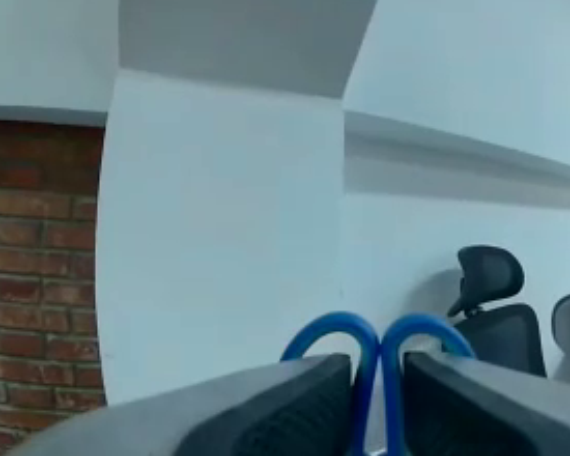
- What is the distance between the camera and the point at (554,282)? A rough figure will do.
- 101 centimeters.
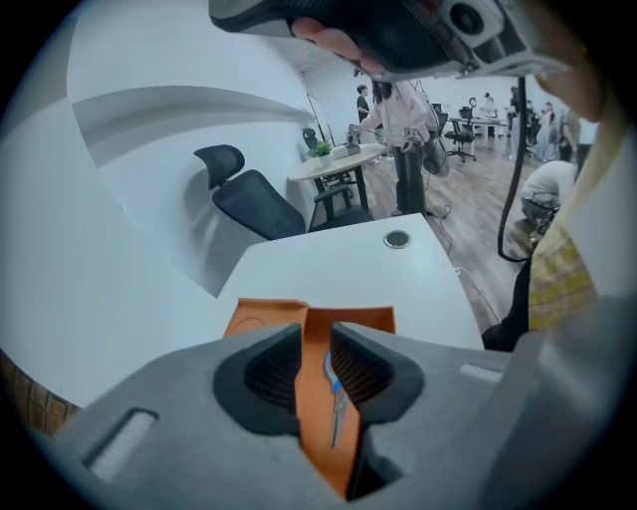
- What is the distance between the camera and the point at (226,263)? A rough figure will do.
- 68 centimeters.
